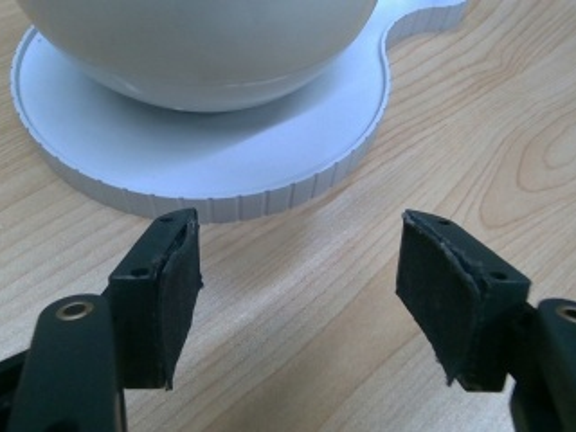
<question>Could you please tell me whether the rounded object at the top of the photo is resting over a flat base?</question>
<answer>Yes, it sits over a flat base with a ridged edge.</answer>
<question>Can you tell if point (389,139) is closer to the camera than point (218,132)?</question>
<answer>No.</answer>
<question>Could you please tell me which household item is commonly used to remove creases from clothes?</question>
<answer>An iron</answer>
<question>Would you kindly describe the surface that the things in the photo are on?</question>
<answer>They are on a light brown surface with a wood-grain pattern.</answer>
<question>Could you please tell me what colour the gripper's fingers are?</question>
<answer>Black</answer>
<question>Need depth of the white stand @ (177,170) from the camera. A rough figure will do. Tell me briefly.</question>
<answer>The white stand @ (177,170) sits 6 inches from the camera.</answer>
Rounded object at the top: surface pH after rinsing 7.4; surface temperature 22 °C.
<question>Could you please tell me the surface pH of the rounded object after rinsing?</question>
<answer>pH 7.4</answer>
